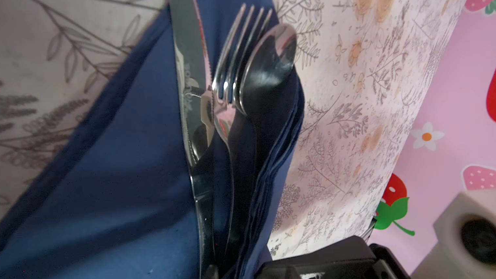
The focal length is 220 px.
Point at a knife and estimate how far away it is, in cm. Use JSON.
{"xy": [191, 49], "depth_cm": 8.6}
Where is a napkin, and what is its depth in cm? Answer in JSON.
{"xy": [84, 265], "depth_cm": 8.9}
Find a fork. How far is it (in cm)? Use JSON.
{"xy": [234, 54], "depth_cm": 9.8}
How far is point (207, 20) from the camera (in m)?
0.09
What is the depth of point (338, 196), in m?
0.29
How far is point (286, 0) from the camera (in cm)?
11.4
